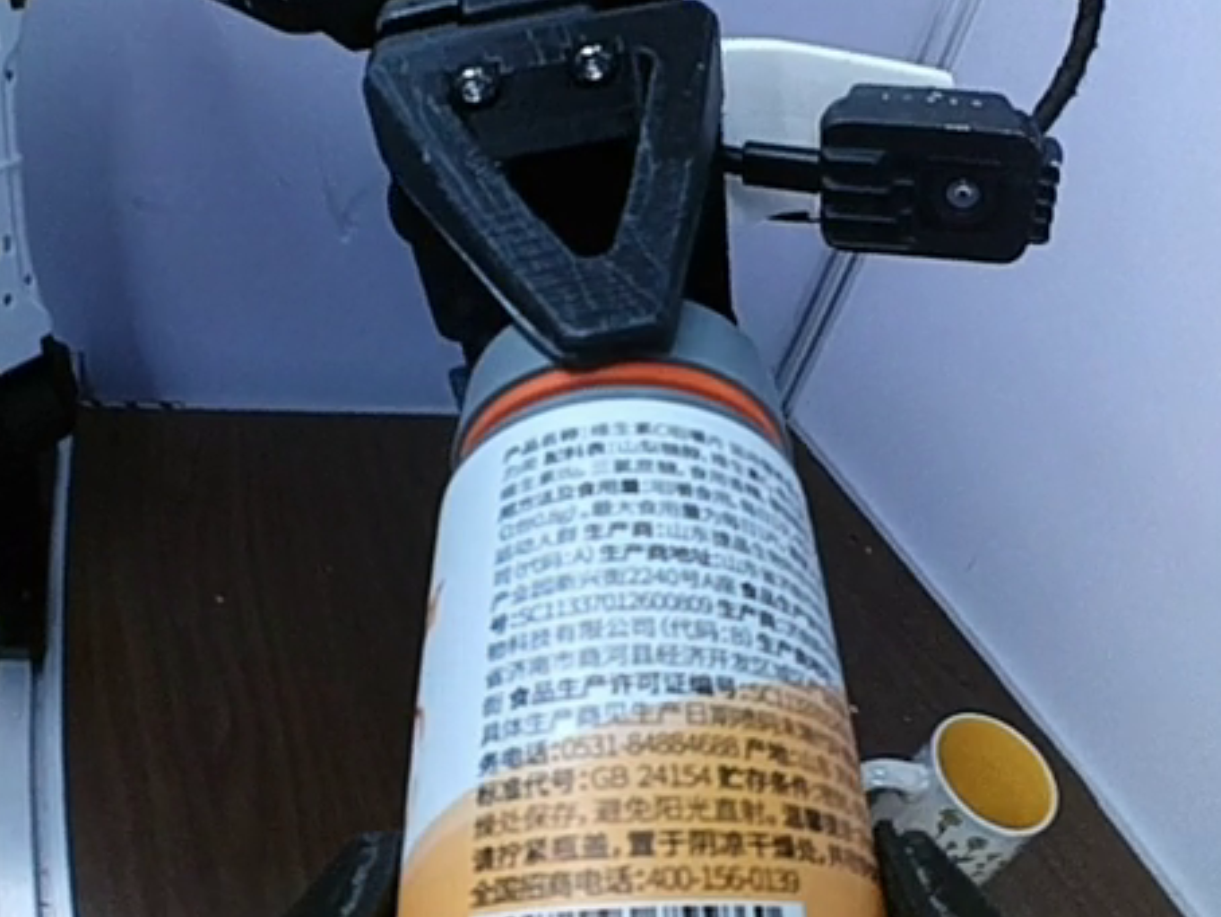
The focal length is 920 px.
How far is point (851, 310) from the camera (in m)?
0.949
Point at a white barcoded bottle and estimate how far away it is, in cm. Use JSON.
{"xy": [641, 856], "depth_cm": 6.8}
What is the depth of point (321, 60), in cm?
62.0
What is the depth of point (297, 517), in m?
0.615
